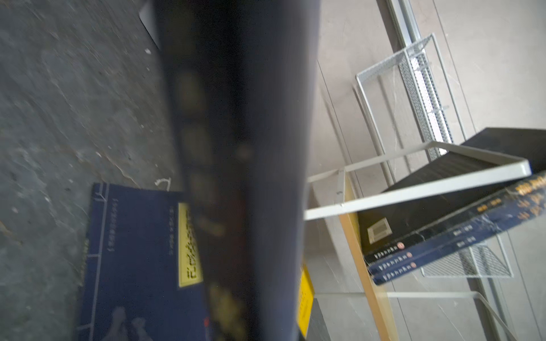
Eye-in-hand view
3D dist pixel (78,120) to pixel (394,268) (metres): 0.386
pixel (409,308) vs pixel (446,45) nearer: pixel (446,45)
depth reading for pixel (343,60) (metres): 0.509
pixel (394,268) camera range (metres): 0.227
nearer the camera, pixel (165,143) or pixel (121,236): pixel (121,236)
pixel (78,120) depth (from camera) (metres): 0.203
